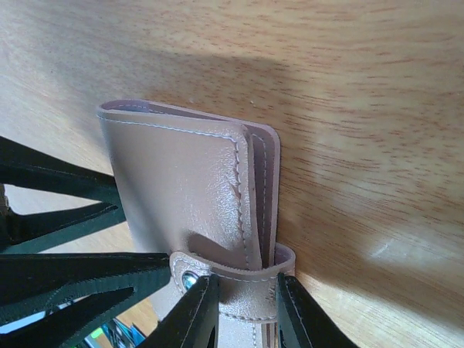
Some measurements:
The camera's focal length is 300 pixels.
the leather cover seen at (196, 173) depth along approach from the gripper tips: 0.9cm
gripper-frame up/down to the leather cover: 3.6cm up
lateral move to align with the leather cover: 1.5cm left
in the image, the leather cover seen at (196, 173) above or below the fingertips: above
